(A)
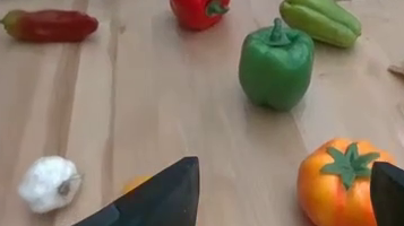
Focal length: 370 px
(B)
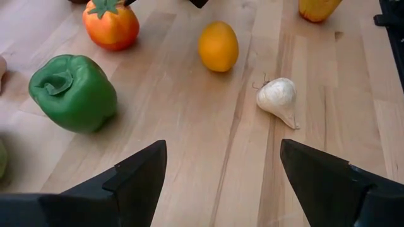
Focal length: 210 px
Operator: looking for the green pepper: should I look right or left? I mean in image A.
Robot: right
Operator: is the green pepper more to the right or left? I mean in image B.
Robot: left
